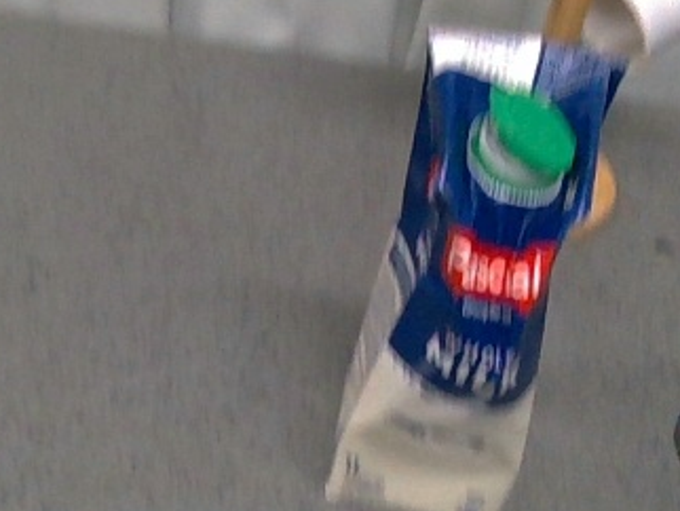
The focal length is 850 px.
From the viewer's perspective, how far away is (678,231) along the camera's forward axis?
0.573 metres

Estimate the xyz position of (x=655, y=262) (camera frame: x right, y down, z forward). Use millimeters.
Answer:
(193, 4, 545)

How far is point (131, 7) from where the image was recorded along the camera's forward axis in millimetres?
678

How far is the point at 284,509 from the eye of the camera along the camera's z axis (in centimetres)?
37.3

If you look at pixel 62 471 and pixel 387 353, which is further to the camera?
pixel 62 471

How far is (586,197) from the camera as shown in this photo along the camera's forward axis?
0.859 feet

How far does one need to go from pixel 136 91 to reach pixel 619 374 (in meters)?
0.381

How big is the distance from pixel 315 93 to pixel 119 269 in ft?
0.790

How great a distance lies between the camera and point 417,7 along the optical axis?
65.9cm

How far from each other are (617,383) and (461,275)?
0.232 metres

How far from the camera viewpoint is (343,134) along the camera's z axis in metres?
0.604

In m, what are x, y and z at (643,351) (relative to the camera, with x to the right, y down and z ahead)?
(0.164, 0.052, 0.483)

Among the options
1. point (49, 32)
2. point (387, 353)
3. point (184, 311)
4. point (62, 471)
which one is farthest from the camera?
point (49, 32)

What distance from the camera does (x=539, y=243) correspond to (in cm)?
26.5

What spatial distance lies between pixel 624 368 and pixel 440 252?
241 mm

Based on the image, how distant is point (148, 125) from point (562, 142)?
379 millimetres

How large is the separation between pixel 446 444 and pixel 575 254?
0.244 meters

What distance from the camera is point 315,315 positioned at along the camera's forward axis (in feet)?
1.526

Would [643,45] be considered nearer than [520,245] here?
No

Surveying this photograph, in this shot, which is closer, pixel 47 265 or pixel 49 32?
pixel 47 265

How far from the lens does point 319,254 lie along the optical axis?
0.504 metres

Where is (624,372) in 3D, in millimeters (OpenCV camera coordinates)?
(149, 62, 468)

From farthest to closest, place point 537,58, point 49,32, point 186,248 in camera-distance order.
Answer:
point 49,32 → point 186,248 → point 537,58
